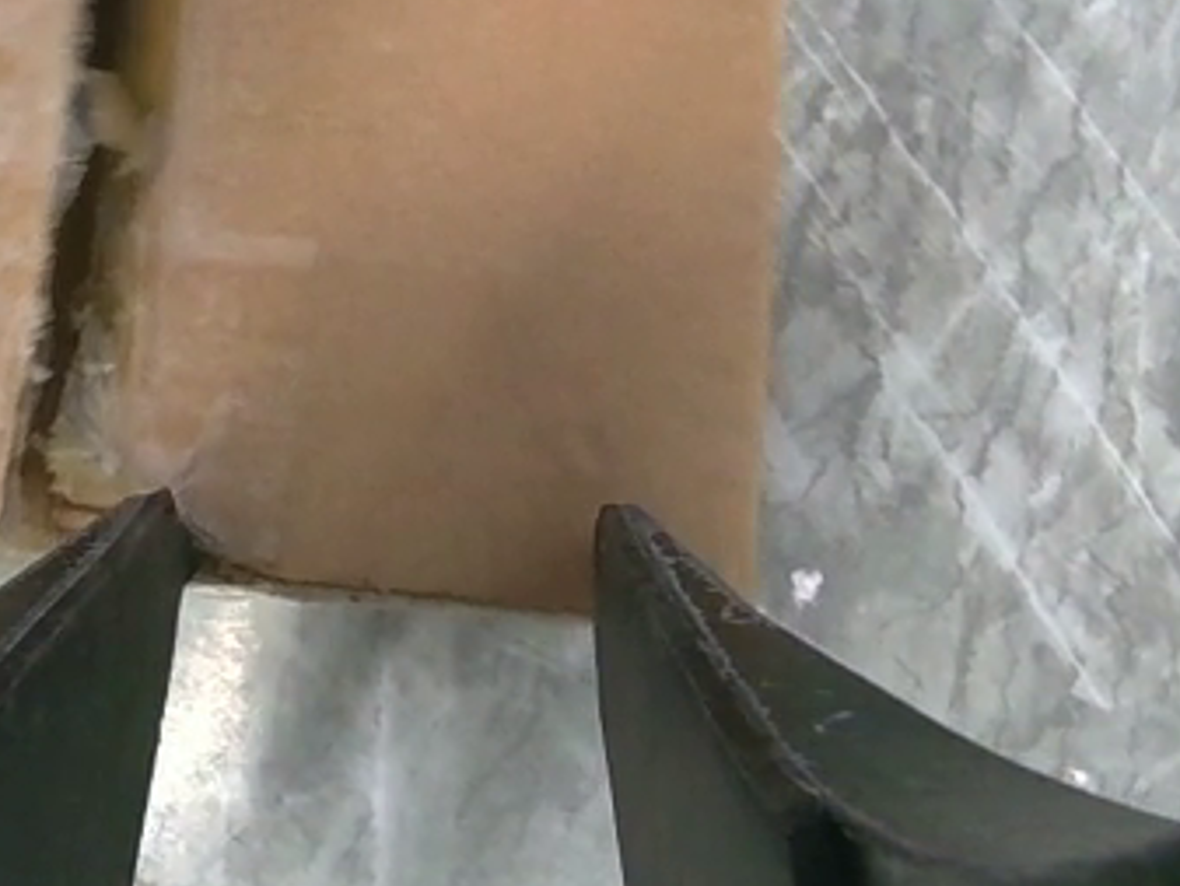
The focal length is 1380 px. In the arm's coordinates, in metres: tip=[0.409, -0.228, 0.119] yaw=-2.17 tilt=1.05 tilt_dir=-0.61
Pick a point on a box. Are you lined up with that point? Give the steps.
Box: pixel (411, 285)
Going straight down, the gripper lands at: (387, 538)
Error right in the picture ≈ 0.002 m
Error up in the picture ≈ 0.029 m
Picture right, in the arm's axes = (cos(yaw), sin(yaw)) = (cos(-2.17), sin(-2.17)) = (-0.564, -0.826)
Picture up, in the arm's axes = (-sin(yaw), cos(yaw)) = (0.826, -0.564)
Move = error right × picture right + error up × picture up = 0.002 × (-0.564, -0.826) + 0.029 × (0.826, -0.564) = (0.023, -0.018) m
Goal = tip + move = (0.409, -0.228) + (0.023, -0.018) = (0.432, -0.246) m
Distance to move = √(0.023² + (-0.018)²) = 0.029 m
Lined up (within 0.02 m)? 0.029 ≥ 0.02, so no
